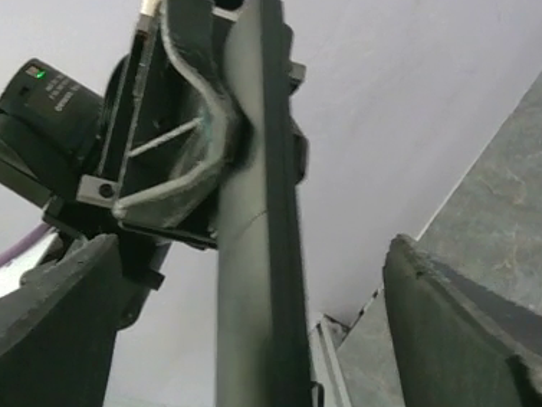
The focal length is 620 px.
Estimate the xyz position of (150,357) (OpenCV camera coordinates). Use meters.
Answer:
(-0.161, 0.204, 0.835)

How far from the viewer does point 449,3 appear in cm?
71.8

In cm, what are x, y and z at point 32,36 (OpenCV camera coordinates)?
(-27.4, -19.2, 69.9)

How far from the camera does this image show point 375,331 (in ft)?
2.289

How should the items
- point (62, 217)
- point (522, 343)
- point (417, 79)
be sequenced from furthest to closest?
1. point (417, 79)
2. point (62, 217)
3. point (522, 343)

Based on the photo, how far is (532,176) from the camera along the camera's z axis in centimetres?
58.8

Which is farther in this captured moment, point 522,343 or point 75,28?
point 75,28

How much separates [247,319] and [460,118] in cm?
67.3

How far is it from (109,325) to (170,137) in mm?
96

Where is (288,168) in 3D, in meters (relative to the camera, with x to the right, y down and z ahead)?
(0.004, -0.009, 0.161)

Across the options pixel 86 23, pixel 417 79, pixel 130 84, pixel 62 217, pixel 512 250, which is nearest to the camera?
pixel 130 84

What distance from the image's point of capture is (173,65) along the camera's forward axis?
222mm

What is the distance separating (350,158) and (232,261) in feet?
2.044

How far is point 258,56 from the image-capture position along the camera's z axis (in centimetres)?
18.8

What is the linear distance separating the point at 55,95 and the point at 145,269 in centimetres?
11.0

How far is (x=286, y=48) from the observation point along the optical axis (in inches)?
7.58

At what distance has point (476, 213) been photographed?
2.095 ft

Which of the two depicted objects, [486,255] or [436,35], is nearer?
[486,255]

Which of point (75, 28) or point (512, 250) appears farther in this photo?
point (75, 28)

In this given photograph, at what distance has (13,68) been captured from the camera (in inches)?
27.95

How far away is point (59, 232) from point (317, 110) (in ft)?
1.424

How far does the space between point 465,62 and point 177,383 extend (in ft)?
1.831

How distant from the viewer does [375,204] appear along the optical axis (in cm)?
79.1
